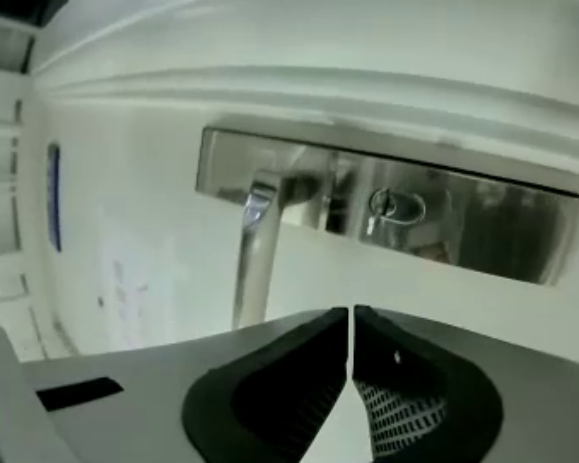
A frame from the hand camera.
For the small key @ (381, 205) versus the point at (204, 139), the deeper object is the point at (204, 139).
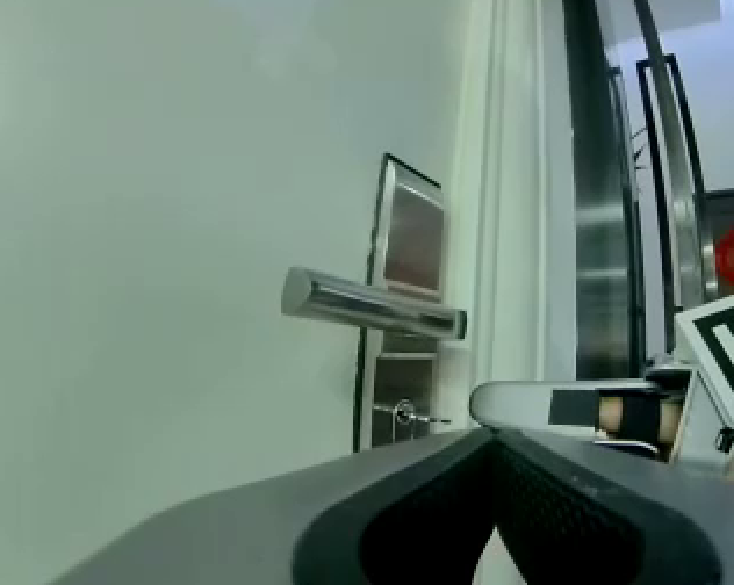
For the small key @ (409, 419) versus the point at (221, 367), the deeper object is the small key @ (409, 419).
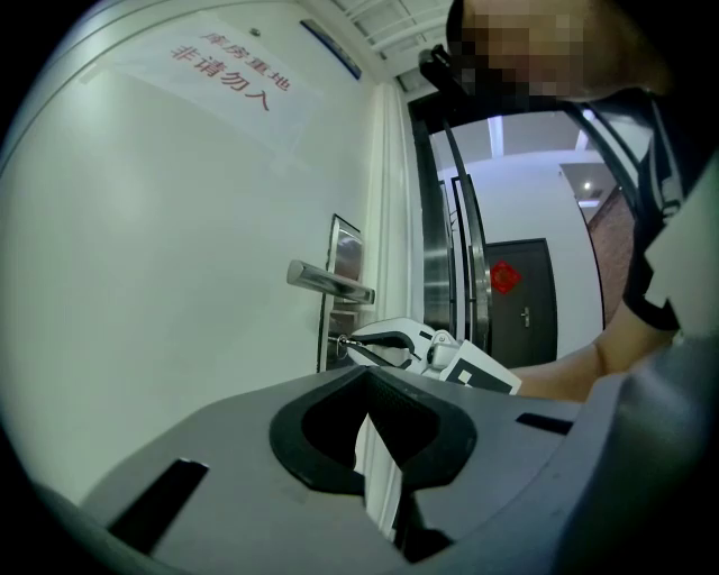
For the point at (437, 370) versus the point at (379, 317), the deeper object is the point at (379, 317).
